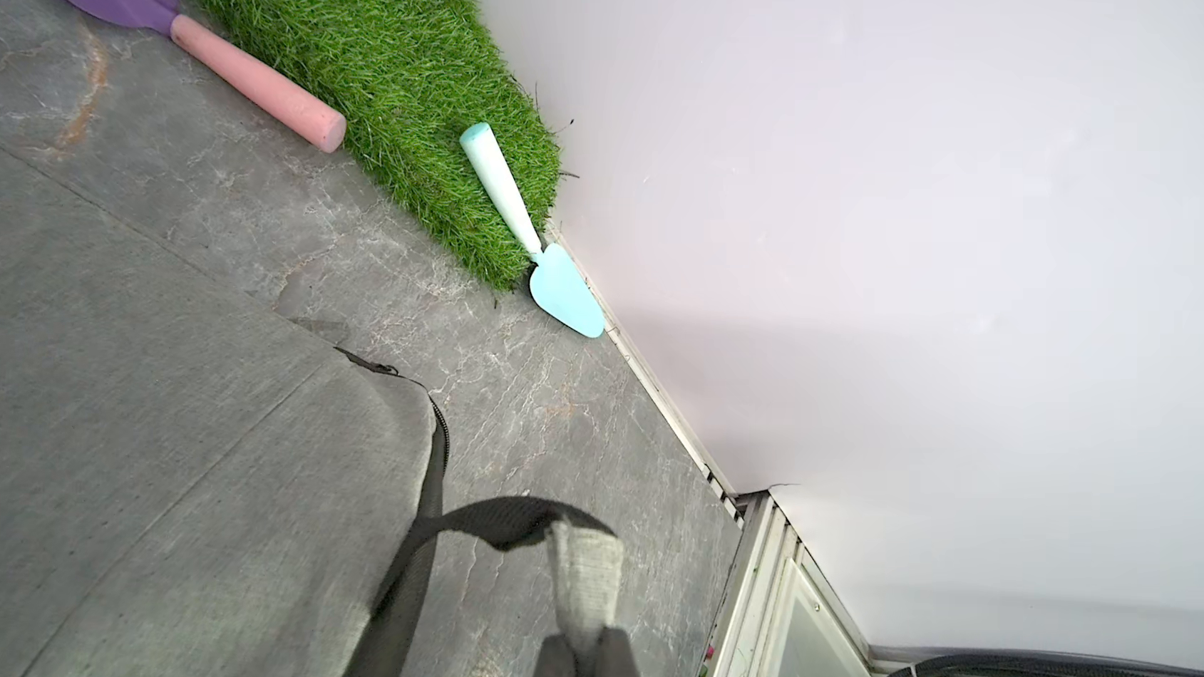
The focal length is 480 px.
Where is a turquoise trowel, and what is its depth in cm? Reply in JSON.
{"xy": [559, 291], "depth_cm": 44.3}
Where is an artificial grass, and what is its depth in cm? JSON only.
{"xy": [378, 38], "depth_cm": 35.1}
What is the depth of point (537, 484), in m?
0.386
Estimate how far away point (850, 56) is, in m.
0.340
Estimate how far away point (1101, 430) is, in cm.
39.7
